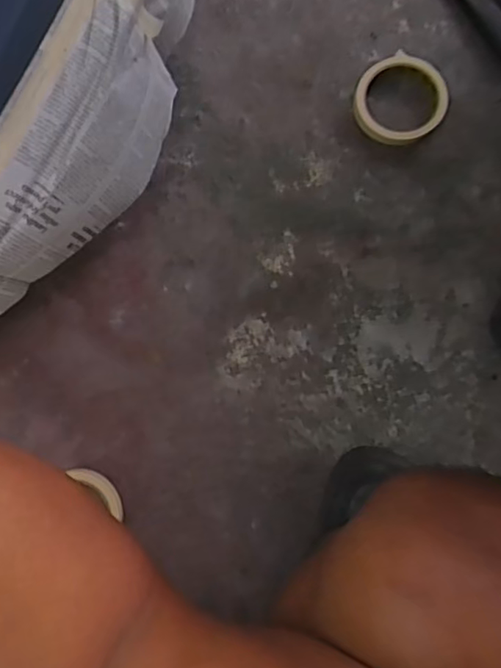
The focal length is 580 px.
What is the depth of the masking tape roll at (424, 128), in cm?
65.0
